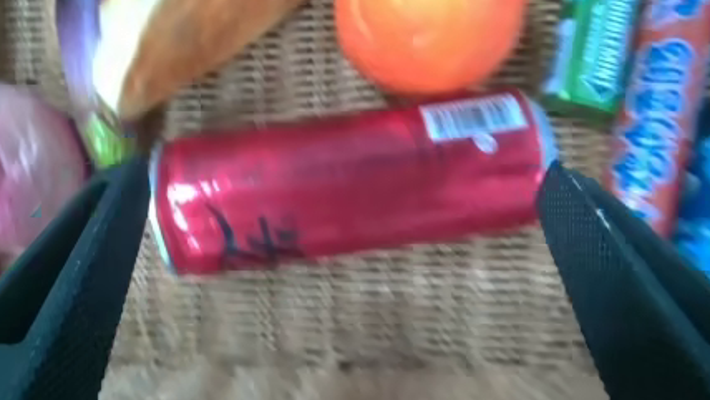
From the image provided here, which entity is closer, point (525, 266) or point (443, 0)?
point (443, 0)

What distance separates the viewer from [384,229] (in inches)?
8.19

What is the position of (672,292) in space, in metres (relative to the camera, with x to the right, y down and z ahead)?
(0.052, 0.015, 0.094)

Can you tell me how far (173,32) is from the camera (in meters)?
0.210

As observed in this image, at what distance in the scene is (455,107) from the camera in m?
0.207

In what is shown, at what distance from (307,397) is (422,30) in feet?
0.492

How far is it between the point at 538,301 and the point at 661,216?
0.063 m

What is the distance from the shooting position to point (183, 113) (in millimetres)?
252

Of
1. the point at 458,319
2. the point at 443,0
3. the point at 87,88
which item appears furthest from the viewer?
the point at 458,319

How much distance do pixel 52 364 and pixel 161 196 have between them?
0.134 m

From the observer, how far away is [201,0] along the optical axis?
0.208 metres

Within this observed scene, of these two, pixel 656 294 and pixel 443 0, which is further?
pixel 443 0

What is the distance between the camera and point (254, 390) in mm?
217

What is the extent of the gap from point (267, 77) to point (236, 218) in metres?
0.084

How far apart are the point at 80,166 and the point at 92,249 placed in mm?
155

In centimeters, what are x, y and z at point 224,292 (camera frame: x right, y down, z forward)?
(-6.2, 4.4, 25.0)

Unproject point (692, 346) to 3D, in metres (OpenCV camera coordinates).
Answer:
(0.048, 0.021, 0.082)

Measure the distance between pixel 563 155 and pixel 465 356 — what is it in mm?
104

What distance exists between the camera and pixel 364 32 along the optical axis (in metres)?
0.210

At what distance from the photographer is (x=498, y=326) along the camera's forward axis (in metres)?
0.256

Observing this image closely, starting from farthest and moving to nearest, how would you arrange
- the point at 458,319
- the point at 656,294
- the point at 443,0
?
the point at 458,319 → the point at 443,0 → the point at 656,294

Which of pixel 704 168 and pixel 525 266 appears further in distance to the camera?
pixel 525 266

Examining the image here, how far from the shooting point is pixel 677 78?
231mm
